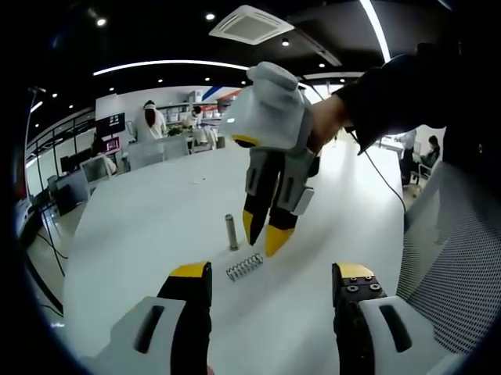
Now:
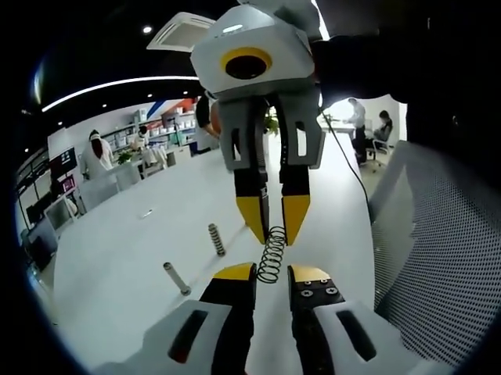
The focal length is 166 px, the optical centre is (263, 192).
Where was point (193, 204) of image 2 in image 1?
hidden
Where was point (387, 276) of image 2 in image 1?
[409, 275]
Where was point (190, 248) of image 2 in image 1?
hidden
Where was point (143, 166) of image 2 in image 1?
[193, 144]
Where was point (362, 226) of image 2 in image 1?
[395, 231]
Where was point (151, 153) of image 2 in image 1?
[202, 133]
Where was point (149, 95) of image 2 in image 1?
[207, 79]
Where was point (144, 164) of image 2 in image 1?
[194, 142]
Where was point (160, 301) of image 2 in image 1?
[208, 255]
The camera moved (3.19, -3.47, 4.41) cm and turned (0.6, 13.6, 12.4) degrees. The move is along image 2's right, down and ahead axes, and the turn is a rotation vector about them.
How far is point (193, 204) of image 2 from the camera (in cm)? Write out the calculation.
Match in image 1: hidden, so can't triangulate
Depth: about 44.3 cm
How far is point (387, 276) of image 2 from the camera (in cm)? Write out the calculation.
Match in image 1: (409, 275)
Lens distortion: too large to triangulate
Depth: about 16.3 cm
